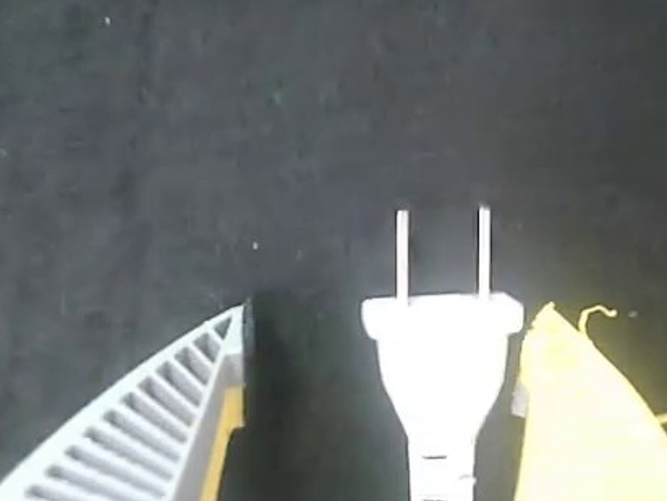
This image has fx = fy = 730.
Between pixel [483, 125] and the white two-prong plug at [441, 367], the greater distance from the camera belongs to pixel [483, 125].
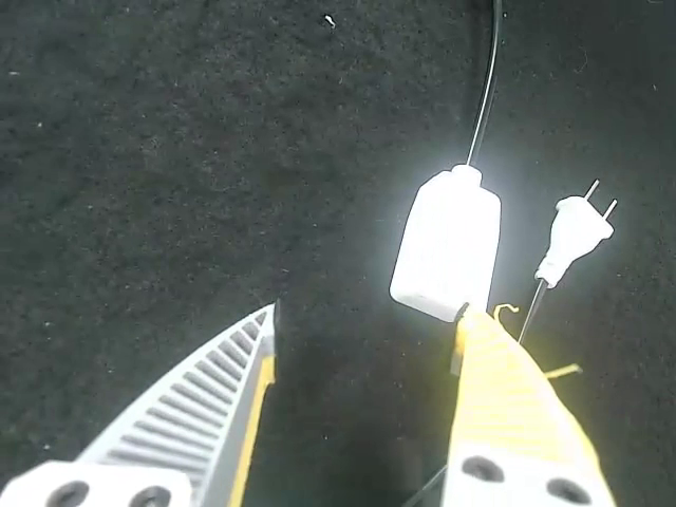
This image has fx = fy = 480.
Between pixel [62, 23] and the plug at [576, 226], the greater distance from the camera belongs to the plug at [576, 226].
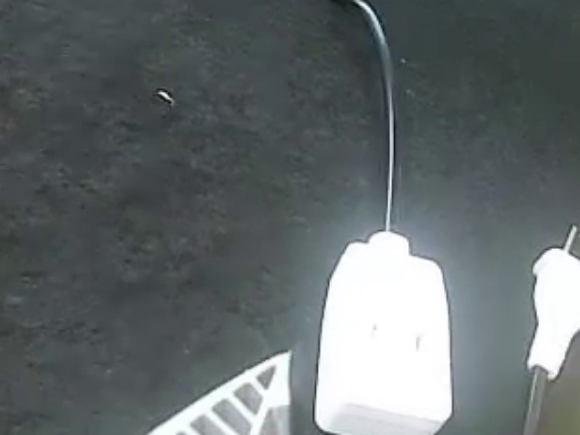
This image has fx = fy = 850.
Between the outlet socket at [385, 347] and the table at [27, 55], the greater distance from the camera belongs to the table.
